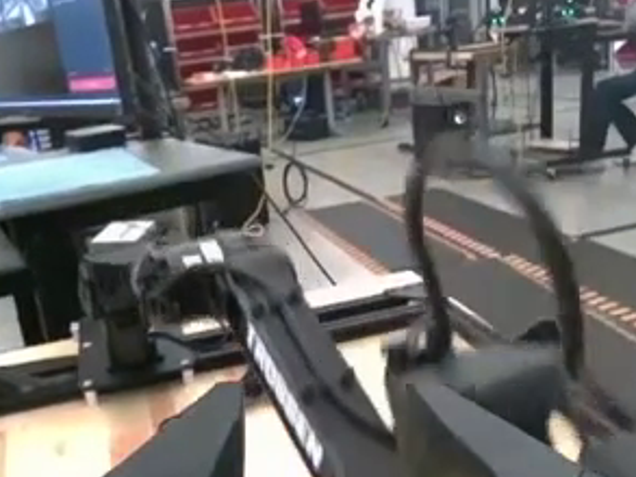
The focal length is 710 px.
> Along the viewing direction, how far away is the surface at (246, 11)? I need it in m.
5.528 meters
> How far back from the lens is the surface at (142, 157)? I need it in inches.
55.3 inches
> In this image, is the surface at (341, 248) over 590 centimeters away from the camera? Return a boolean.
false
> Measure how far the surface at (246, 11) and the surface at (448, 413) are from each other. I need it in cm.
574.2 centimeters
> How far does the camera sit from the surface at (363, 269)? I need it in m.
3.729 meters
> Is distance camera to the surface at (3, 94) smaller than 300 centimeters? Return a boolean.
true
